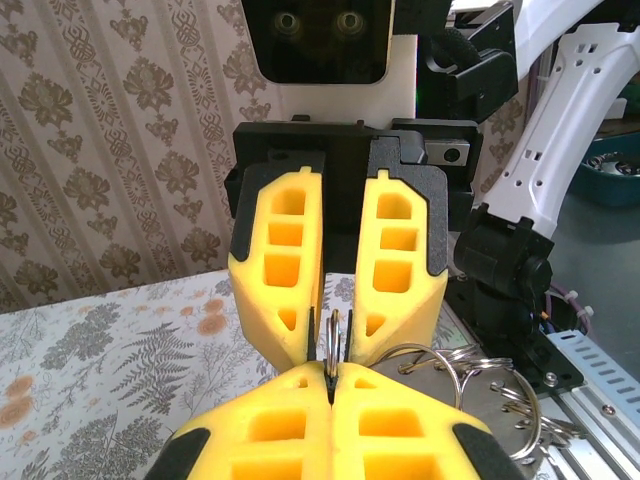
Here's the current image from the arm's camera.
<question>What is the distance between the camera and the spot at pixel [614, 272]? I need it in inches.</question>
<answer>About 20.7 in from the camera.</answer>
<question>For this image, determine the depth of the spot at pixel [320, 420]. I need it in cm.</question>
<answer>It's 6.6 cm away.</answer>
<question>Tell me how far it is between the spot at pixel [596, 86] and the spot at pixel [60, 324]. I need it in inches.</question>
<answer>I'd say 28.5 in.</answer>
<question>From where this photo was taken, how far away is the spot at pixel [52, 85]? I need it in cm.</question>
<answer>Close to 52.7 cm.</answer>
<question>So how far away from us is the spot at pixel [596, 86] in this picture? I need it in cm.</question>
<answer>Approximately 33.9 cm.</answer>
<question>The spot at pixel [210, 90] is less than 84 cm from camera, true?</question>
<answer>yes</answer>
